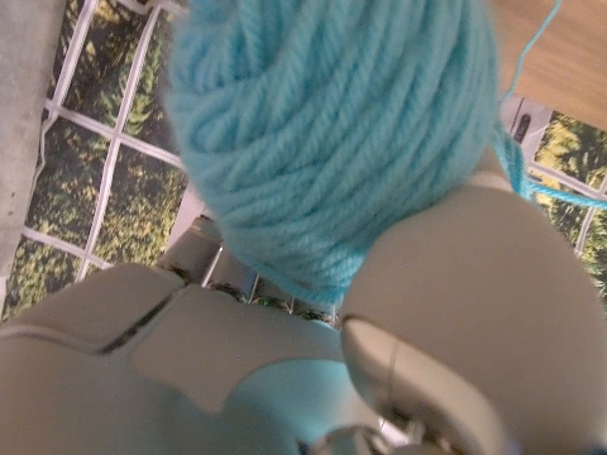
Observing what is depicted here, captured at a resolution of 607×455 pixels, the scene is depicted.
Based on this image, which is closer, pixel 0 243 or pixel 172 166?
pixel 172 166

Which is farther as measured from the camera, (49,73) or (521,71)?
(49,73)

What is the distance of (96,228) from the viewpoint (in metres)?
0.48

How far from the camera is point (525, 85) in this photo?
398 millimetres

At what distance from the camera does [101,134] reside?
463 mm

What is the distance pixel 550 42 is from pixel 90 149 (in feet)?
2.12

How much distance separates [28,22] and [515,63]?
2.334ft

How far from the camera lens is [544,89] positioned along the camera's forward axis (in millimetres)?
390

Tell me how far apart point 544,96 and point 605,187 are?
163mm

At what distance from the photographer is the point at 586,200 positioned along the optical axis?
0.42 m

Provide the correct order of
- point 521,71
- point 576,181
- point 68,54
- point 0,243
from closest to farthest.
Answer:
point 521,71 → point 576,181 → point 68,54 → point 0,243

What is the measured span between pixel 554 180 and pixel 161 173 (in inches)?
24.24

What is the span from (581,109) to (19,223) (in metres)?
0.95

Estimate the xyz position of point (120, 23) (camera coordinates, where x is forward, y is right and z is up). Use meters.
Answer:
(0.471, -0.297, 0.307)

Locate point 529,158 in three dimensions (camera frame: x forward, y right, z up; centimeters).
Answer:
(42.4, 34.1, 9.6)

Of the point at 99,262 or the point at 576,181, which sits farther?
the point at 99,262

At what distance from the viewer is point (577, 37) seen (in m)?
0.30

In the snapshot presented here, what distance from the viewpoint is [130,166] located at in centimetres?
46.9

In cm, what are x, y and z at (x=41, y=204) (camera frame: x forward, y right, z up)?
(48.3, -44.5, 3.6)

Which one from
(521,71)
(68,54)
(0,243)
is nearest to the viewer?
(521,71)

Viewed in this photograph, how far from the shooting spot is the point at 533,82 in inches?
15.22

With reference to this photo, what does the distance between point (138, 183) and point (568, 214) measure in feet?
2.23

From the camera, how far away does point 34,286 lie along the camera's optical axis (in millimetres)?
499
